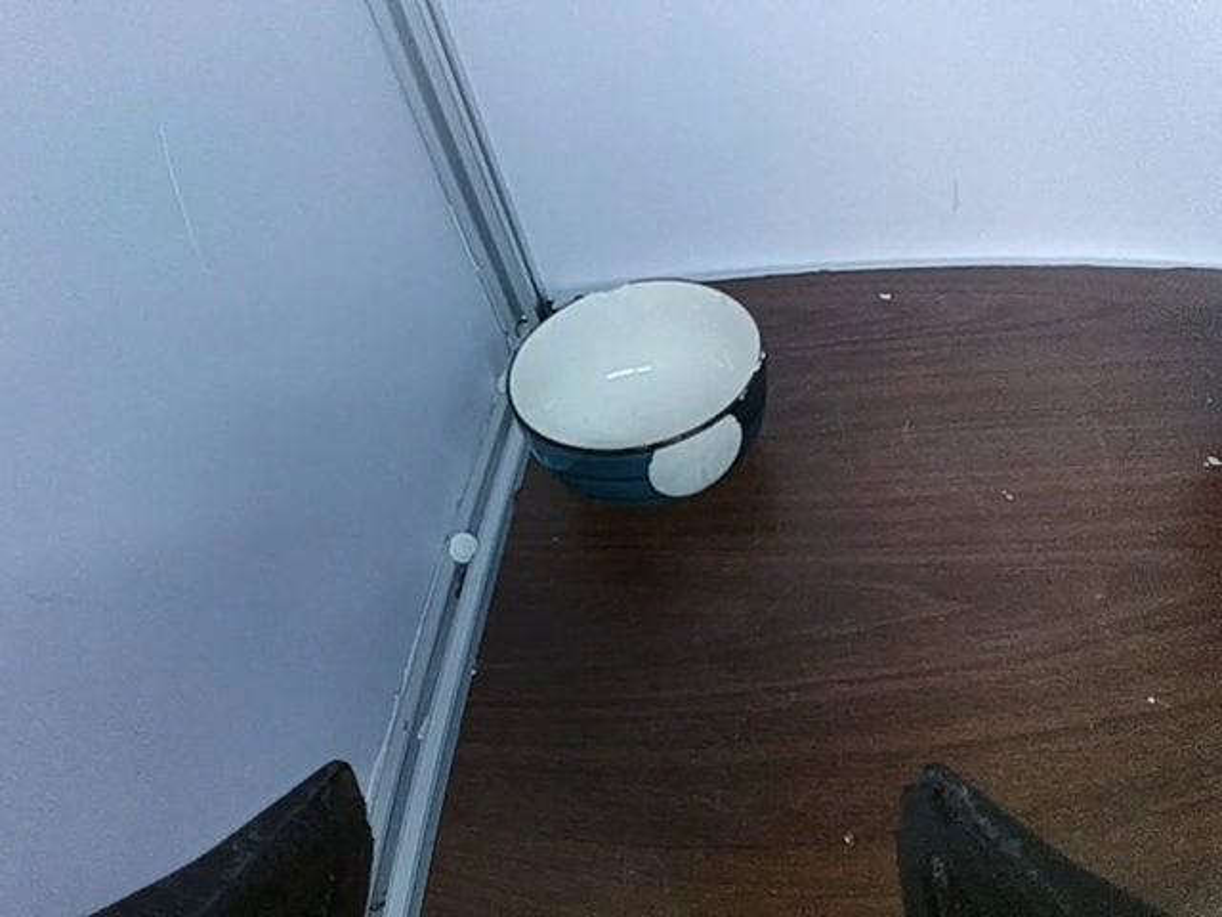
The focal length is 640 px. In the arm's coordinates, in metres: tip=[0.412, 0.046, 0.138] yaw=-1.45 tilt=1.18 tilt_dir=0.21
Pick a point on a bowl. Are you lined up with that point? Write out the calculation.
Bowl: at (638, 386)
Going straight down, the gripper lands at: (717, 891)
Error right in the image ≈ -0.018 m
Error up in the image ≈ 0.223 m
Image right, in the arm's axes = (cos(yaw), sin(yaw)) = (cos(-1.45), sin(-1.45)) = (0.121, -0.993)
Image up, in the arm's axes = (-sin(yaw), cos(yaw)) = (0.993, 0.121)
Move = error right × image right + error up × image up = -0.018 × (0.121, -0.993) + 0.223 × (0.993, 0.121) = (0.219, 0.045) m
Target = tip + move = (0.412, 0.046) + (0.219, 0.045) = (0.631, 0.091) m
Length of the move = √(0.219² + 0.045²) = 0.224 m
Lined up (within 0.02 m)? 0.224 ≥ 0.02, so no
